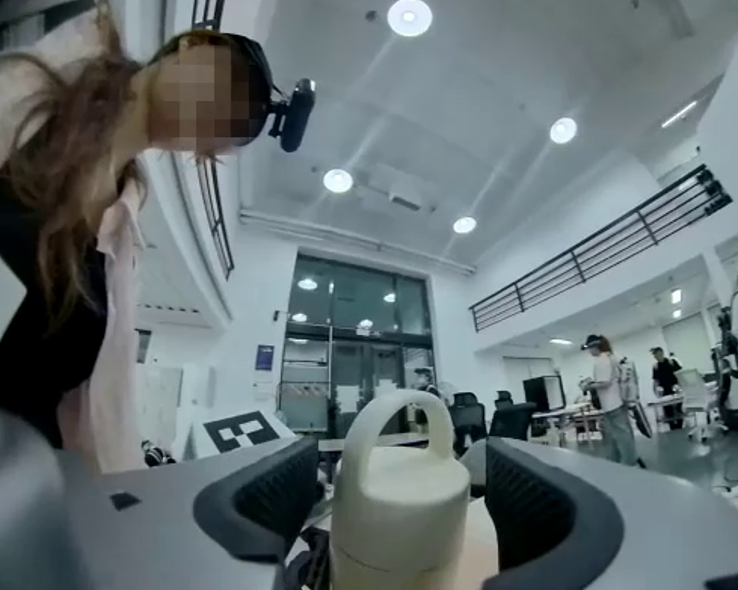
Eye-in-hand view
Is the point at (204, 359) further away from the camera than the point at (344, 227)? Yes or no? no
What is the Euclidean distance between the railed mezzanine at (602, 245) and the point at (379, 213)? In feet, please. 16.0 ft
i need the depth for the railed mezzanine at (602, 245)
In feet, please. 9.9 ft
